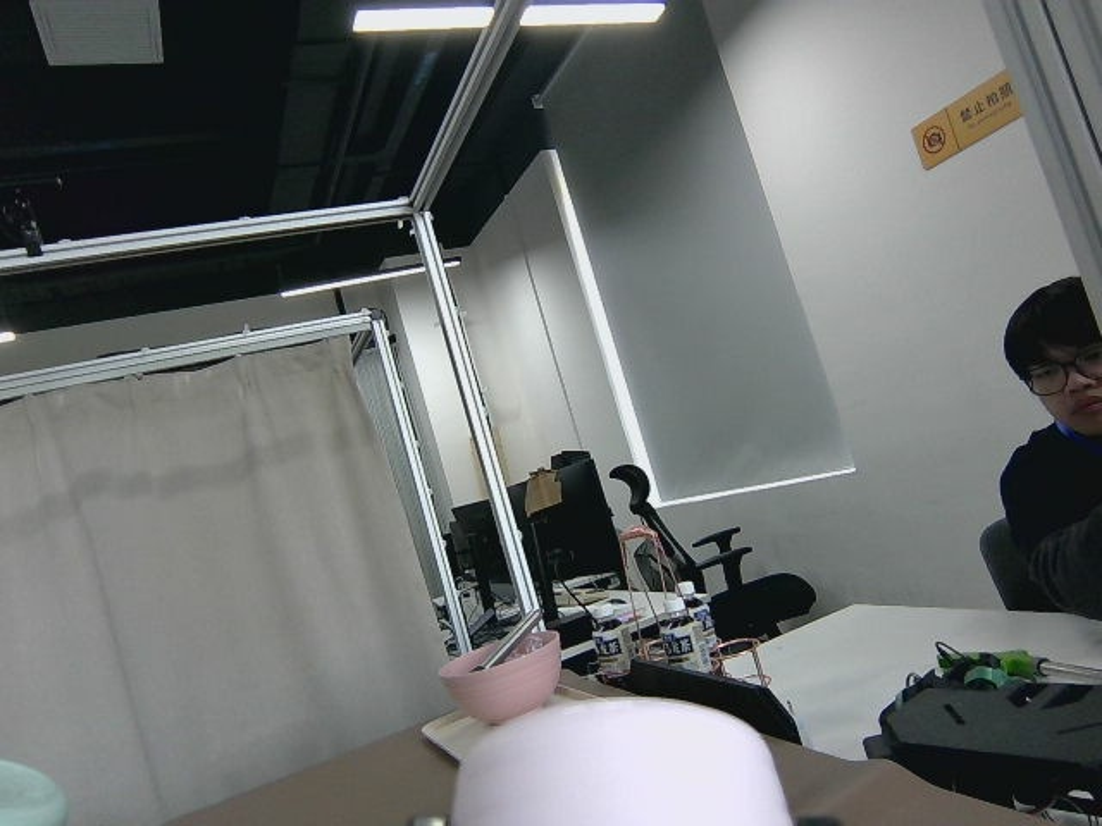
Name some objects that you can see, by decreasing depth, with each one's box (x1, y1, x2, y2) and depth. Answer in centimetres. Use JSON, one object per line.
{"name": "yellow wall sign", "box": [911, 71, 1021, 169], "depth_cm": 242.1}
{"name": "beige curtain", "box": [0, 339, 448, 826], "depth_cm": 183.4}
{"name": "black office chair", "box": [980, 518, 1061, 613], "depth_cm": 146.9}
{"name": "plastic bottle", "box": [592, 604, 632, 678], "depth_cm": 130.0}
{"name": "plastic bottle", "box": [677, 582, 718, 654], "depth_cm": 124.8}
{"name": "beige tray", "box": [422, 685, 601, 761], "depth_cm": 121.3}
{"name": "pink bowl", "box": [439, 632, 561, 724], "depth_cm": 117.2}
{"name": "plastic bottle", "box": [661, 597, 711, 673], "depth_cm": 115.2}

